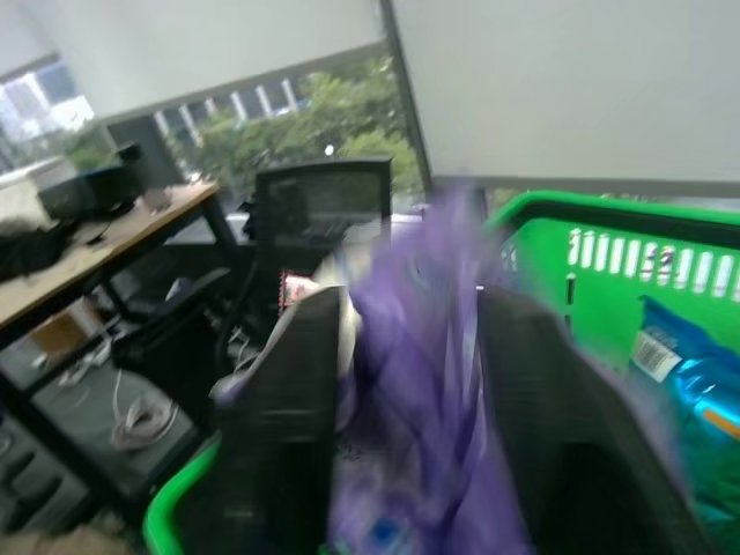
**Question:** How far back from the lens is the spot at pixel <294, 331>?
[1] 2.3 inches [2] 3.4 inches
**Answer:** 2

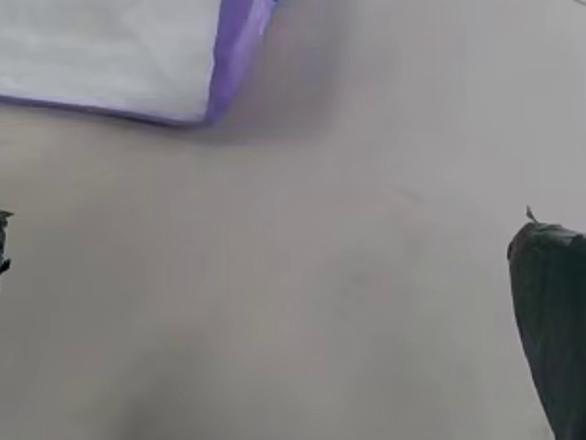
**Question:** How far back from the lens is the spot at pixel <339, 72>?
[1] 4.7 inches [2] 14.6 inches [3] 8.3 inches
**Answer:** 3

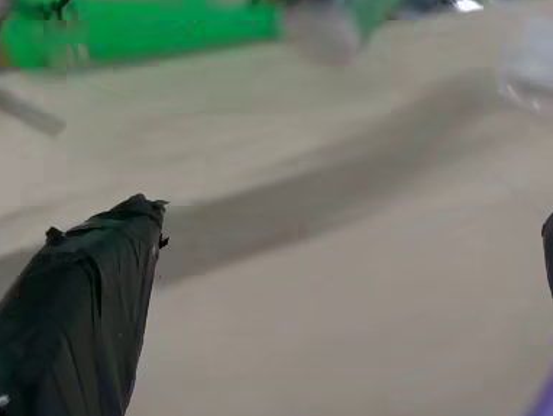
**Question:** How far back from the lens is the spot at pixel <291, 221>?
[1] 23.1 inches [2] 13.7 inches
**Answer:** 2

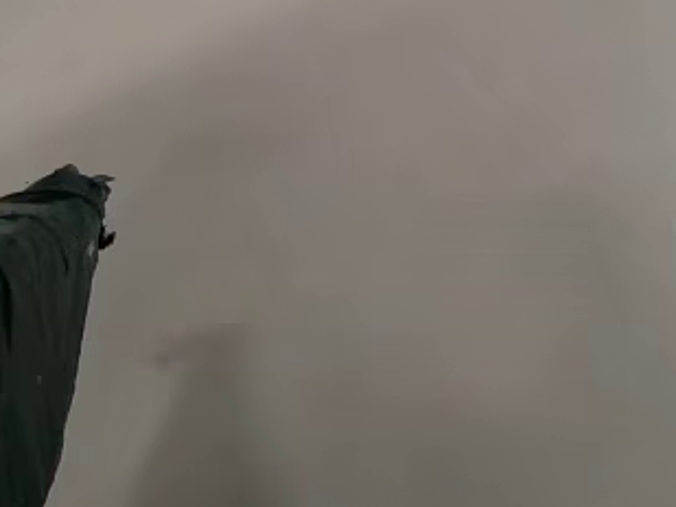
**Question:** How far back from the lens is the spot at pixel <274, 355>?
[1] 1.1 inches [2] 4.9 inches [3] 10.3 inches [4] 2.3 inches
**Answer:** 2

